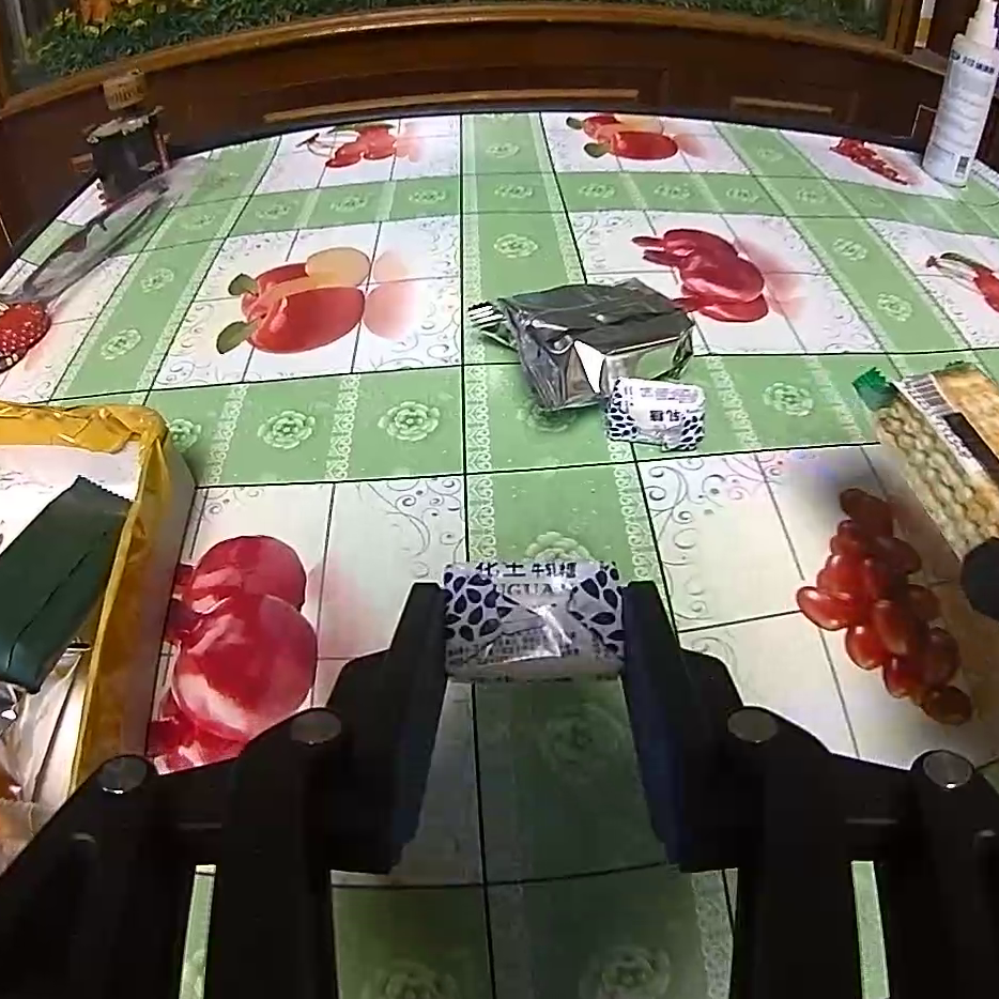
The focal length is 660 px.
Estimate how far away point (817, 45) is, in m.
1.02
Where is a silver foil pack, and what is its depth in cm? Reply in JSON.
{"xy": [597, 341], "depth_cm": 23.6}
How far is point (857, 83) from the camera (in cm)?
108.2
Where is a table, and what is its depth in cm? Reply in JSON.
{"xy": [394, 416], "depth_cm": 24.9}
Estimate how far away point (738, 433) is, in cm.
24.4
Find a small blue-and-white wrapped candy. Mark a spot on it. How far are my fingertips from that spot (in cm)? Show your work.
Where the fingertips would meet: at (529, 603), depth ≈ 13.1 cm
Small blue-and-white wrapped candy: at (535, 621), depth ≈ 11.2 cm
Ahead = object depth − fingertip depth = 11.2 − 13.1 = -1.9 cm
Right of the fingertips ≈ 0.1 cm
Down from the fingertips ≈ -0.2 cm
Total distance = √(ahead² + right² + down²) = √((-1.9)² + 0.1² + (-0.2)²) = 1.9 cm
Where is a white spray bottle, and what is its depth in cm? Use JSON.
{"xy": [966, 95], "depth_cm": 40.1}
